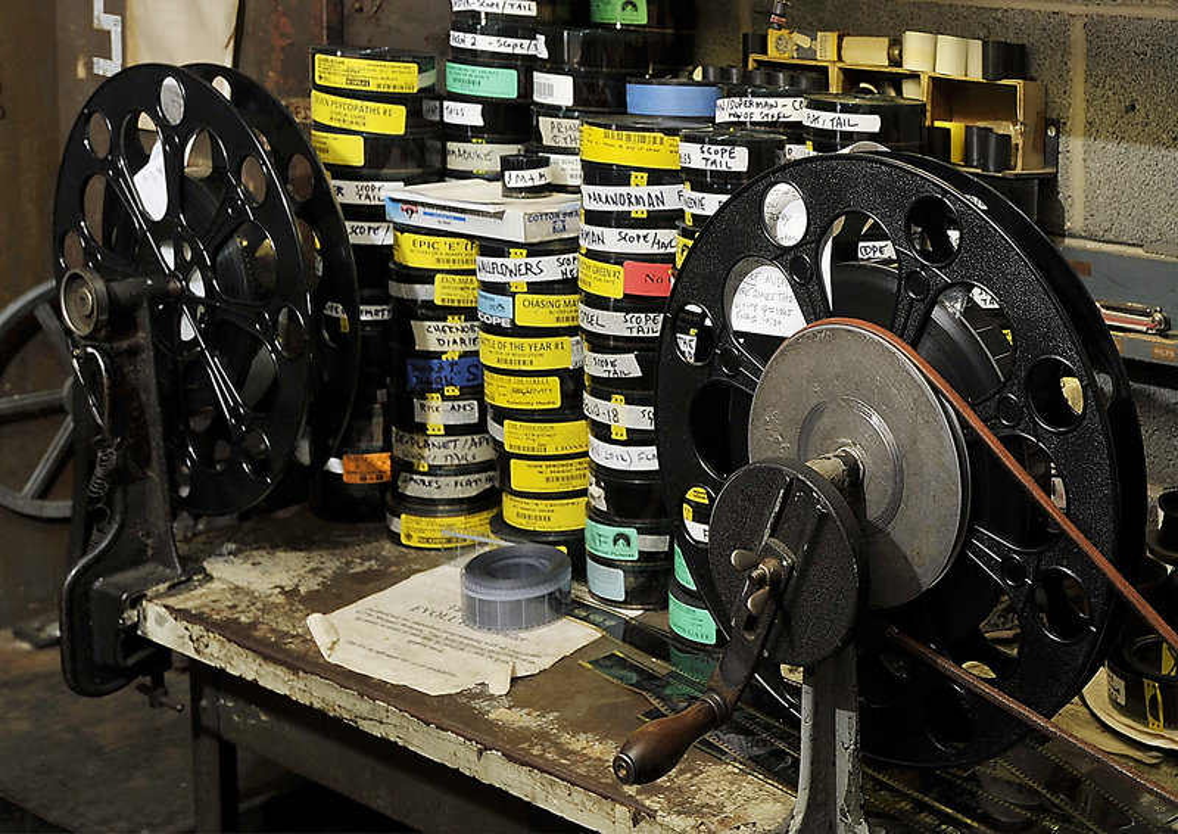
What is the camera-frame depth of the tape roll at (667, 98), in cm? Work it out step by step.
Opposite edges: (625, 95), (716, 102)
Real size across the line of sight: about 11.3 cm
Apparent size = sqrt((716 - 625)^2 + (102 - 95)^2) = 91 px
Focal length: about 1530 px
Distance = focal length * real size / apparent size = 1530 * 11.3 / 91 = 190.0 cm
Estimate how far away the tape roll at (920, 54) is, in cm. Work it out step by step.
Opposite edges: (918, 31), (918, 72)
Real size across the line of sight: about 5.5 cm
Apparent size = 72 - 31 = 41 px
Distance = focal length * real size / apparent size = 1530 * 5.5 / 41 = 205.2 cm
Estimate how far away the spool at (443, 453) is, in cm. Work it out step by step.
Opposite edges: (392, 450), (495, 453)
Real size across the line of sight: about 13.7 cm
Apparent size = sqrt((495 - 392)^2 + (453 - 450)^2) = 103 px
Distance = focal length * real size / apparent size = 1530 * 13.7 / 103 = 203.5 cm
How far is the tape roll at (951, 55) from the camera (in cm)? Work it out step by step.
Opposite edges: (951, 36), (951, 76)
Real size across the line of sight: about 5.3 cm
Apparent size = 76 - 36 = 40 px
Distance = focal length * real size / apparent size = 1530 * 5.3 / 40 = 202.7 cm
